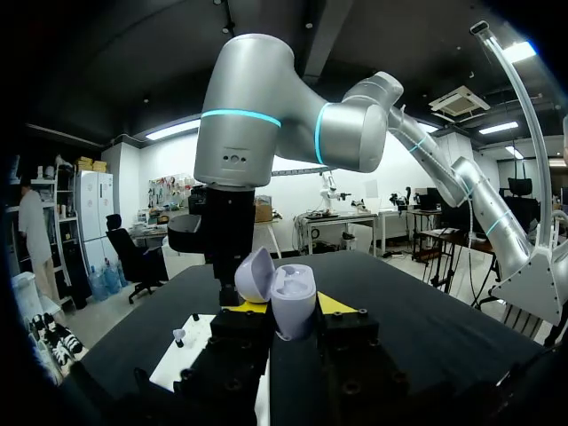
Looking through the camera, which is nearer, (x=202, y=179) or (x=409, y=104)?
(x=202, y=179)

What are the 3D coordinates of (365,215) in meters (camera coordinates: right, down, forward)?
(0.907, -0.112, 2.383)

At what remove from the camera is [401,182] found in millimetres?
3244

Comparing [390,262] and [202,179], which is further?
[390,262]

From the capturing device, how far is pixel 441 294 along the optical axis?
0.288 m

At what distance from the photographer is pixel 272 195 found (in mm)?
3047

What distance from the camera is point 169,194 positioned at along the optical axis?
9.369 ft

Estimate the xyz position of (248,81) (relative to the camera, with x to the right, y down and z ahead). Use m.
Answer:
(-0.047, -0.139, 0.140)

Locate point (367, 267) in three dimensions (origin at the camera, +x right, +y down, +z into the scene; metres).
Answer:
(0.209, 0.130, 0.515)

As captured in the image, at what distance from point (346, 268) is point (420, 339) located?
1.140ft

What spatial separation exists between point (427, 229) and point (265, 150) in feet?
11.800

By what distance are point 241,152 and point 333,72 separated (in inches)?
134.92

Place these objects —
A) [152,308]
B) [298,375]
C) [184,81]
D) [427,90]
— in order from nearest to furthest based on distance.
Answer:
1. [298,375]
2. [152,308]
3. [184,81]
4. [427,90]

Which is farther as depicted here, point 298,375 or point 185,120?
point 185,120

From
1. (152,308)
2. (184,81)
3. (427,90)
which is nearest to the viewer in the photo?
(152,308)

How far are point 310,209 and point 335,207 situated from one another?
1.554ft

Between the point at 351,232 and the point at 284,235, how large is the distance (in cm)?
115.2

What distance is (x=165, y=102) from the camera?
7.260ft

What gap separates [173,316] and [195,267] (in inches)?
14.18

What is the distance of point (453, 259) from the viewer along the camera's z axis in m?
2.061

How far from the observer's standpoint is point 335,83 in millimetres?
2579

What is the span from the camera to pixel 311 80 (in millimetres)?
2341

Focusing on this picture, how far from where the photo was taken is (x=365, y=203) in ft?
8.449
